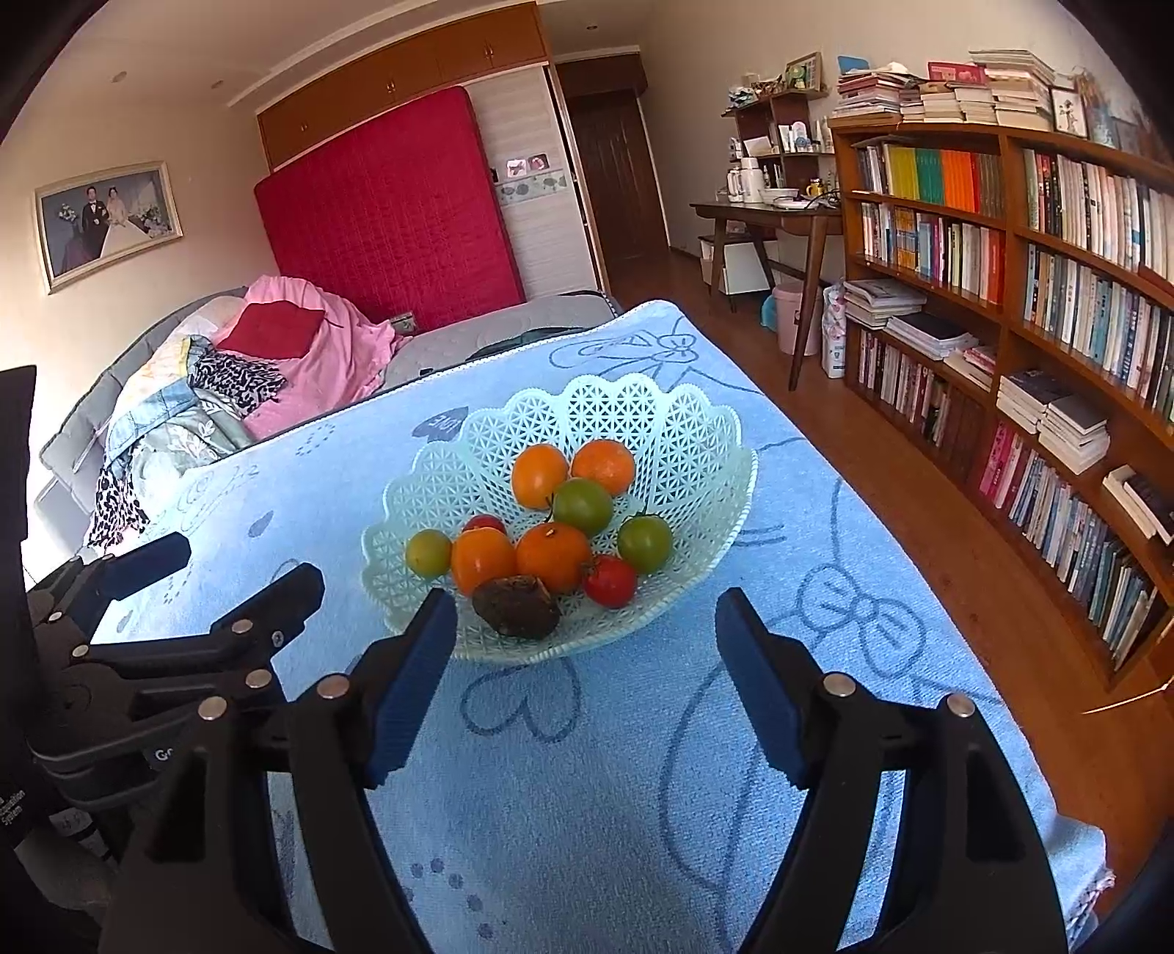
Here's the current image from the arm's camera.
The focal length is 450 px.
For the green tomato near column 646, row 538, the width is 28 millimetres.
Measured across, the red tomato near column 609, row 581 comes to 25 millimetres.
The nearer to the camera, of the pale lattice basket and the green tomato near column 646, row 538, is the green tomato.
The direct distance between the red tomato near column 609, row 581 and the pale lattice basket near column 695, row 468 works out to 90 millimetres.
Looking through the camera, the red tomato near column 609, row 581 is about 210 millimetres away.
